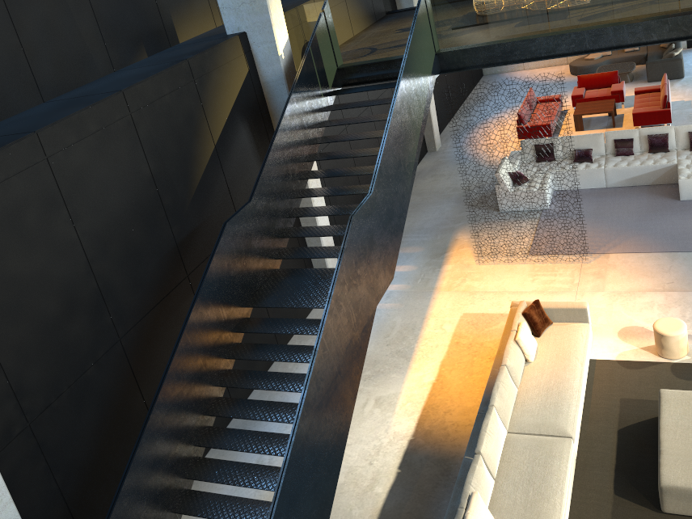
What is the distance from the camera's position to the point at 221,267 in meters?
8.67

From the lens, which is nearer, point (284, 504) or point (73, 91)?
point (284, 504)

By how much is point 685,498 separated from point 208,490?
542 centimetres

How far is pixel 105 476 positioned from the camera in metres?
8.24

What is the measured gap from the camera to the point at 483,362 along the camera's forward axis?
10154 millimetres

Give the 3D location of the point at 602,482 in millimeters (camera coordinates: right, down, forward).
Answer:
(2726, 2336, 7912)

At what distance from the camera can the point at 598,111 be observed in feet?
54.7

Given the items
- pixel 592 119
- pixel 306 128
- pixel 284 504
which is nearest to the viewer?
pixel 284 504

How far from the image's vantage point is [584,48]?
1006 centimetres

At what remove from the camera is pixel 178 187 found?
30.5ft

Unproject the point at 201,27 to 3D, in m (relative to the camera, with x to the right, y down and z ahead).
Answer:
(-2.49, -3.98, 11.83)

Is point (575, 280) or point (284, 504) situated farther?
point (575, 280)

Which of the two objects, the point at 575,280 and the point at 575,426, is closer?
the point at 575,426

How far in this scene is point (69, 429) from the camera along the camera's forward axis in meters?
7.76

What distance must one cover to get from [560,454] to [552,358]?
5.35 feet

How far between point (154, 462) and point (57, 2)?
5938 millimetres

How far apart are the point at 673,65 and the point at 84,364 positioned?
1691 centimetres

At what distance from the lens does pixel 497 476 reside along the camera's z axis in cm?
783

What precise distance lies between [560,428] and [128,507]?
15.2 ft

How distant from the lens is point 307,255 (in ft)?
31.6

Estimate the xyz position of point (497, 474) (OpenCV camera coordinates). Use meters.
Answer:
(1.60, 2.24, 7.86)

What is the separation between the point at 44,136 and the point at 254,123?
13.3ft

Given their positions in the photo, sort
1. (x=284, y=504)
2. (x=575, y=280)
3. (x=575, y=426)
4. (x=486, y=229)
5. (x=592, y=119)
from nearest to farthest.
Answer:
(x=284, y=504)
(x=575, y=426)
(x=575, y=280)
(x=486, y=229)
(x=592, y=119)
